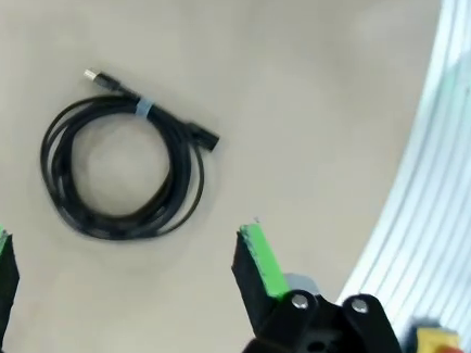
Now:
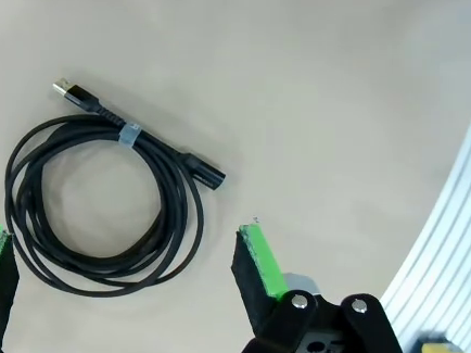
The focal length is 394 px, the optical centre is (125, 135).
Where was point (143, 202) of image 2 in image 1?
[155, 165]
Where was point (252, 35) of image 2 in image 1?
[235, 34]
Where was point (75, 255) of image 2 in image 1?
[96, 215]
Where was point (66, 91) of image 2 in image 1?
[95, 76]
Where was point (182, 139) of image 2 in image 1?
[186, 111]
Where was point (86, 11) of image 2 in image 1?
[109, 19]
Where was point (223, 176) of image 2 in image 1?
[217, 139]
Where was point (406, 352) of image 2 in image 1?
[402, 342]
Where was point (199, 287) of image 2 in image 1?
[203, 240]
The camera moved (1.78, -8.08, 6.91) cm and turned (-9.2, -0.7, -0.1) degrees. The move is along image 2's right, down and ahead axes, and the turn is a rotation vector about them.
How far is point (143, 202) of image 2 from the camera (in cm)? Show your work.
Match in image 1: (155, 165)
Lens distortion: small
Without the rotation = (155, 165) rotated by (9.2, 0.7, 0.1) degrees = (160, 102)
Disparity in y = 102 - 202 = -100 px
Pixels from centre = 102 - 135 = -33 px
Depth = (focal length * move down - pixels from centre * move ahead) / disparity = (394 * (-8.08) - (-33) * 6.91) / (-100) = (-3183.52 - (-228.03)) / (-100) = -2955.49 / (-100) = 29.6 cm
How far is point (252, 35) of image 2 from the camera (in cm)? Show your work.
Match in image 1: (235, 34)
Lens distortion: too large to triangulate
Depth: about 27.0 cm
